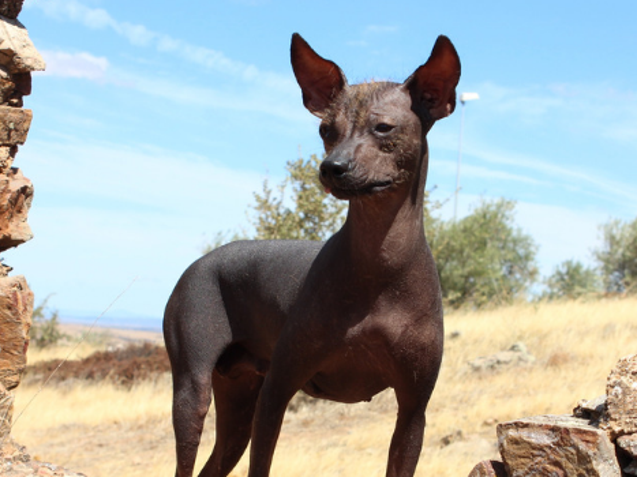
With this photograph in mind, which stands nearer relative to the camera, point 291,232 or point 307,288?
point 307,288

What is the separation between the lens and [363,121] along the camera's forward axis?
3518 millimetres

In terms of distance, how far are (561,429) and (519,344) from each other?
29.9 ft

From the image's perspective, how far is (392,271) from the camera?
12.1 feet

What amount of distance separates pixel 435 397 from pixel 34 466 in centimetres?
664

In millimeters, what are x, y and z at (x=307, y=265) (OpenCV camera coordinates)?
(-55, 136, 4330)

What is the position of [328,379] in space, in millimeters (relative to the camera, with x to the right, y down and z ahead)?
(46, 675, 4035)

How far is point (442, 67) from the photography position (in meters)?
3.61

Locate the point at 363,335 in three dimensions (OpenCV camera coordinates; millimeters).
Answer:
(198, 428, 3696)

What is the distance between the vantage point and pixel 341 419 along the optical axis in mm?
10613

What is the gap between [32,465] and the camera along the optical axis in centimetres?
508

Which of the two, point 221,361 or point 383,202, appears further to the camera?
point 221,361

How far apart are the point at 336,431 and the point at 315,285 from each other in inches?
254

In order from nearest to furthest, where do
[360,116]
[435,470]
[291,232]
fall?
[360,116] → [435,470] → [291,232]

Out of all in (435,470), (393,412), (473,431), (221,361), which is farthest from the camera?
(393,412)

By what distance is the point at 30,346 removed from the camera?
20851 millimetres

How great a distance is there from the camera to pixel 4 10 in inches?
209

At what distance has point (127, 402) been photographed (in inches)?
499

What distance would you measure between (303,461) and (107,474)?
2151 millimetres

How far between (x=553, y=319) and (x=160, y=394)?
656 cm

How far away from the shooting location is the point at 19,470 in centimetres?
490

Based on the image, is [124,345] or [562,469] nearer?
[562,469]

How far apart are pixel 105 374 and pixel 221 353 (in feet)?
37.4
